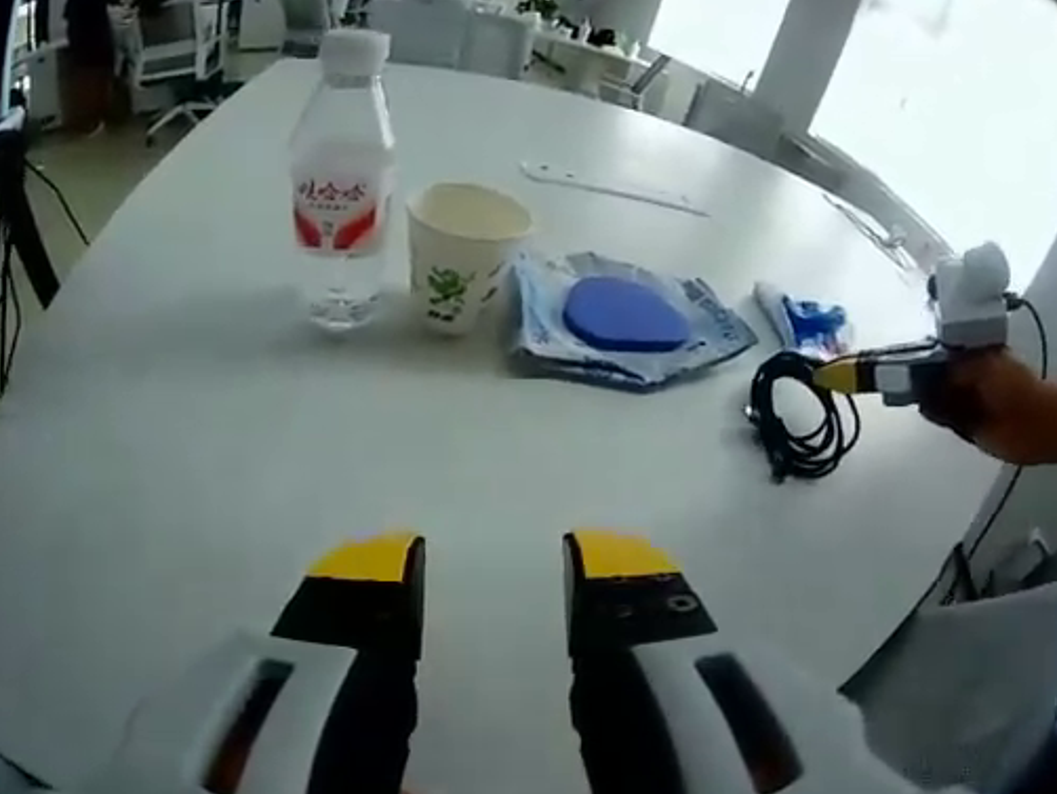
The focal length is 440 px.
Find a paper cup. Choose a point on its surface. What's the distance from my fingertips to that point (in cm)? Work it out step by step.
Where the fingertips would meet: pixel (487, 513), depth: about 12.4 cm
Paper cup: pixel (447, 262), depth: about 24.6 cm
Forward = object depth - fingertip depth = 24.6 - 12.4 = 12.2 cm
Right of the fingertips: about -2.5 cm
Down from the fingertips: about -9.6 cm
Straight-line distance = sqrt(forward^2 + right^2 + down^2) = sqrt(12.2^2 + (-2.5)^2 + (-9.6)^2) = 15.7 cm
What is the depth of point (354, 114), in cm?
18.5
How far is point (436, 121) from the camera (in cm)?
60.1
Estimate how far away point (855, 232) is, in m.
1.006
